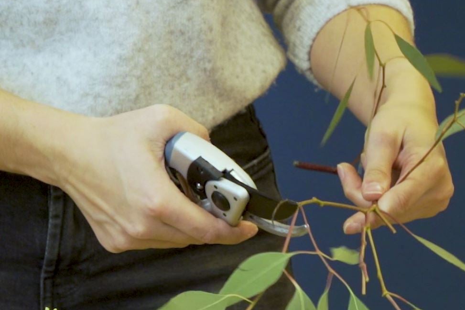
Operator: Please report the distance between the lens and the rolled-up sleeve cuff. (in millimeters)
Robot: 946
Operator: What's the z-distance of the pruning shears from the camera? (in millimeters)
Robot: 699
